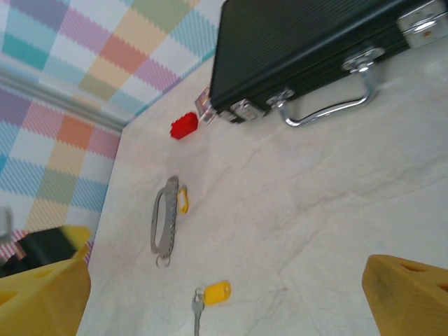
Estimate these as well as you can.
To grasp the yellow tag at <217, 293>, the gripper must open about 2.1 cm.
Comparing how far the key at <198, 299> and the red block at <185, 125> are from the camera, the nearer is the key.
The yellow tag at <217, 293> is at a depth of 33.7 cm.
